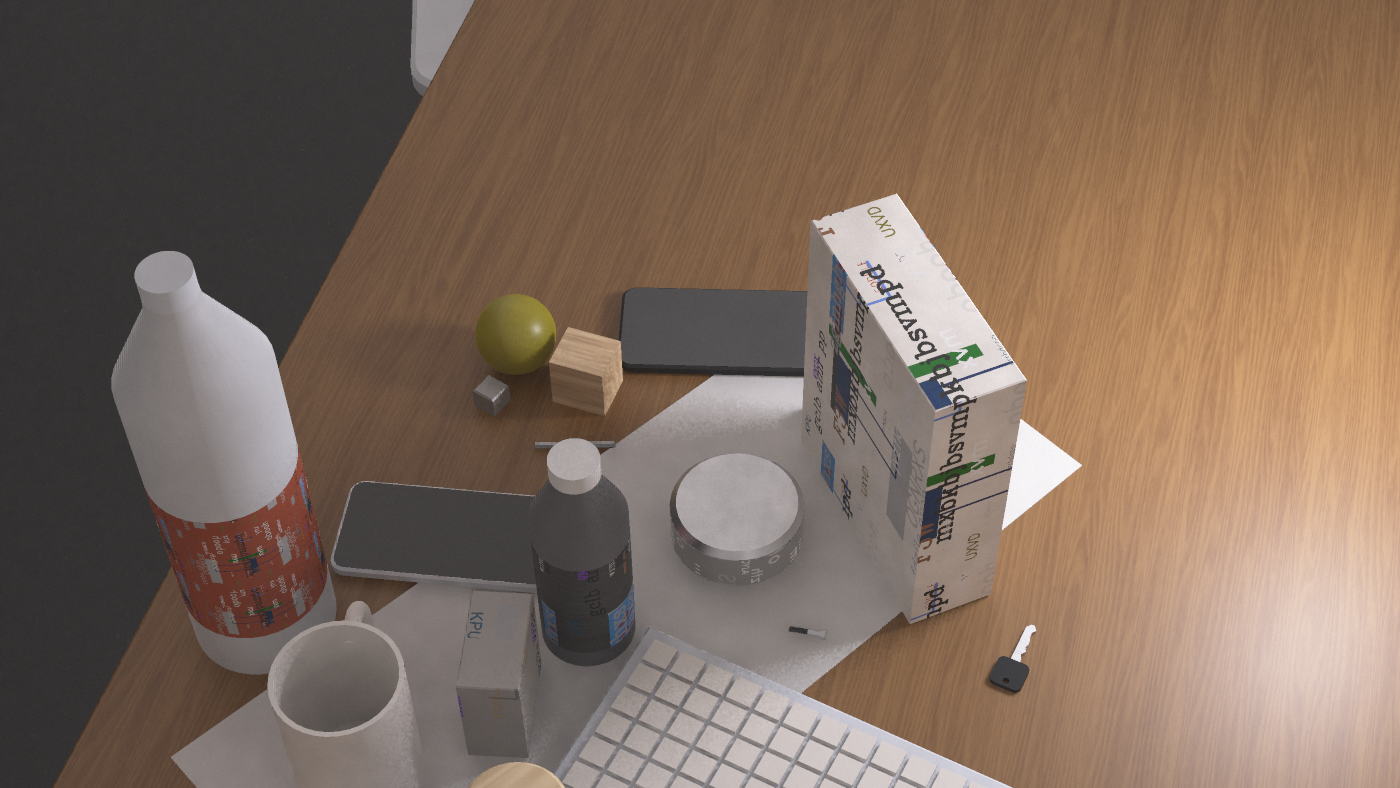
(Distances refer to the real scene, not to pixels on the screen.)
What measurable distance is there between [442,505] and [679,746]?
0.787 ft

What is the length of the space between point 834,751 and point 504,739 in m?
0.193

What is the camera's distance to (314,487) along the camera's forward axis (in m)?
1.379

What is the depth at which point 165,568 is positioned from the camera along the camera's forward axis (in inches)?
96.14

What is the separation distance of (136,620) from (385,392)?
1.086 metres

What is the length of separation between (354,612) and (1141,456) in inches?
20.83

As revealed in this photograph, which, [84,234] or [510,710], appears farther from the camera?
[84,234]

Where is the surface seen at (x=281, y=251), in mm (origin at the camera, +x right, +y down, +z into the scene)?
(-550, -187, 2768)

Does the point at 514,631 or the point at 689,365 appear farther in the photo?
the point at 689,365

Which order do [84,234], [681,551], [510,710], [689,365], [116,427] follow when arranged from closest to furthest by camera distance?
[510,710]
[681,551]
[689,365]
[116,427]
[84,234]

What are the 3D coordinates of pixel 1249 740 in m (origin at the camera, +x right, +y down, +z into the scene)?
(0.326, 0.206, 1.251)

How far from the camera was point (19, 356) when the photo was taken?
2.655 m

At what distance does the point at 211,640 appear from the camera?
1.271 m

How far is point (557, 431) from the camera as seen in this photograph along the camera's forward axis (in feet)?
4.619

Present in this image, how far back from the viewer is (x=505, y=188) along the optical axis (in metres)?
1.557

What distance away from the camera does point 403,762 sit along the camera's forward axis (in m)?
1.191

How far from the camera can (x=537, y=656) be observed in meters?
1.267
